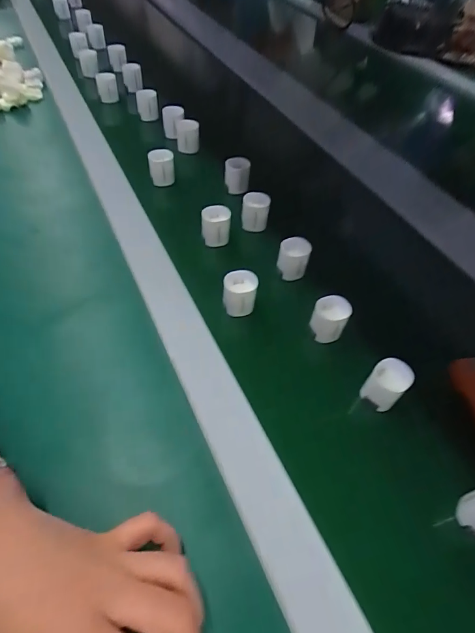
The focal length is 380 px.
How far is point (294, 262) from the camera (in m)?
0.392
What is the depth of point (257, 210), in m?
0.434
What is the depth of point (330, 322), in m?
0.337
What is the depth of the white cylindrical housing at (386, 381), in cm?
31.2
